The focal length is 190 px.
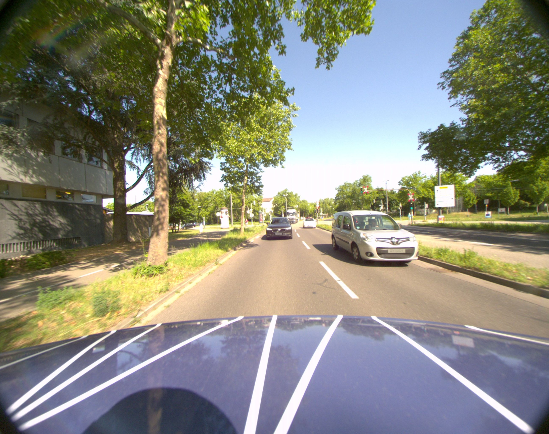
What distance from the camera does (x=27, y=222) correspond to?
10.2 metres

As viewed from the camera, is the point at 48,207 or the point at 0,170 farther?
the point at 48,207

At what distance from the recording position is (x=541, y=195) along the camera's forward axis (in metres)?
33.4

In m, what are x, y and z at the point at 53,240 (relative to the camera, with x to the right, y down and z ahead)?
(-13.08, 1.27, 11.33)

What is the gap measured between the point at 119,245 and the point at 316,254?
40.7 ft

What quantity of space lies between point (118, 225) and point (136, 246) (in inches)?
71.3

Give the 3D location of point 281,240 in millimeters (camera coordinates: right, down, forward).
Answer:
(397, 1563, 13957)

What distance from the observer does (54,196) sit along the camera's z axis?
37.8ft

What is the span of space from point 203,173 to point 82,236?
899cm

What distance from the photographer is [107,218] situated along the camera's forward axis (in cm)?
1500

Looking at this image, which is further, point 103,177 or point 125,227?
point 103,177

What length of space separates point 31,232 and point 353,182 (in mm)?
70342

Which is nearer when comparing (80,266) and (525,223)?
(80,266)

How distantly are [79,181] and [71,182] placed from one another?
1.72ft

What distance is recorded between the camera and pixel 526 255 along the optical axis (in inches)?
296

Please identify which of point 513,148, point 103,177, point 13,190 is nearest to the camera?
point 13,190

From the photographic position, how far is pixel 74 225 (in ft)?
41.1

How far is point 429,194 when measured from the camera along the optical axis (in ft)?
181

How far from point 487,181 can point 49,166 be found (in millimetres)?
83387

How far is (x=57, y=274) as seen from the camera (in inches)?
258

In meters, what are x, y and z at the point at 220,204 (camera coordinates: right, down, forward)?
(-22.61, -5.99, 78.67)

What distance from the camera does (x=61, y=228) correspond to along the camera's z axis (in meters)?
11.8

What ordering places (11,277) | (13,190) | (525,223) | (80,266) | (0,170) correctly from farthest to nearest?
1. (525,223)
2. (13,190)
3. (0,170)
4. (80,266)
5. (11,277)
